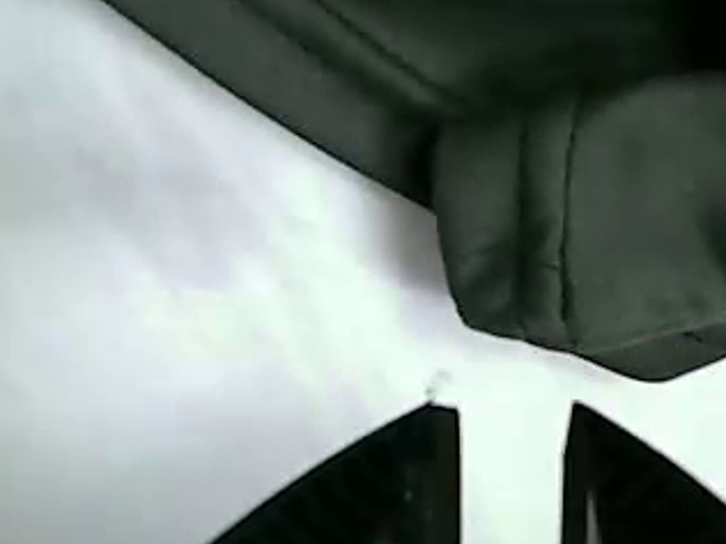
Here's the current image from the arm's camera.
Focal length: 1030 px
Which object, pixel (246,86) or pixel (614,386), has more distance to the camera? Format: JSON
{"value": "pixel (614,386)"}
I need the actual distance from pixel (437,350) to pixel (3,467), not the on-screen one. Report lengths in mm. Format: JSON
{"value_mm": 76}
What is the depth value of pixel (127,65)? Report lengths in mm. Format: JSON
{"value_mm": 149}
